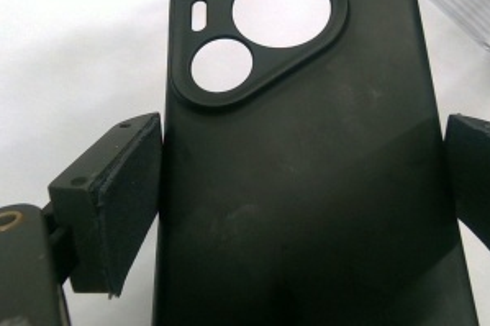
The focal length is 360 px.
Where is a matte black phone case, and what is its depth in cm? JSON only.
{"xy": [310, 239], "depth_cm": 8.0}
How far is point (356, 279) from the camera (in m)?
0.079
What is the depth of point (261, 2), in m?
0.245
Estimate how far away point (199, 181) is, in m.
0.085
